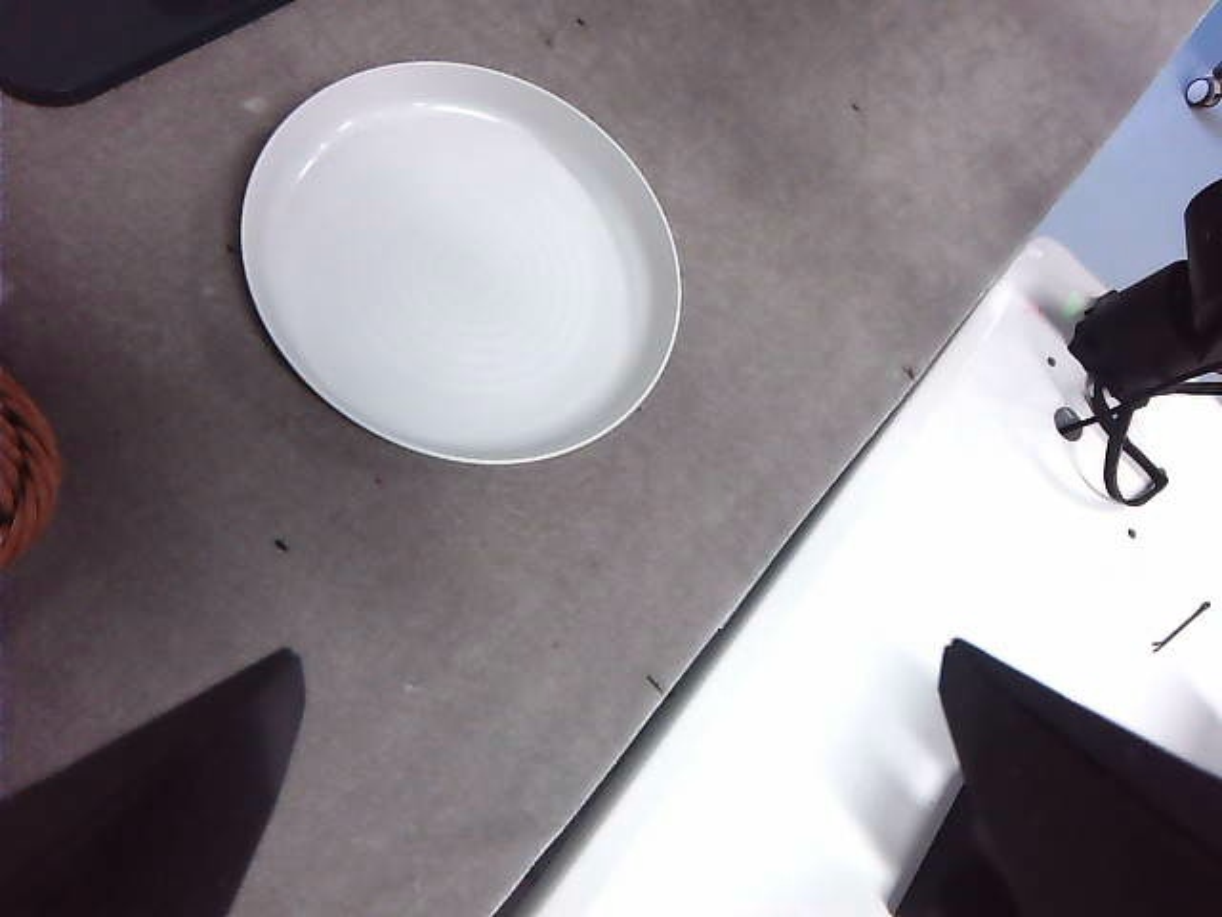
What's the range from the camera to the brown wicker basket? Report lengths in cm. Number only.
25.0
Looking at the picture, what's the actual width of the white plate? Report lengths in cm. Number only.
18.7
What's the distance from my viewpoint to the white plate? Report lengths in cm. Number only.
38.1
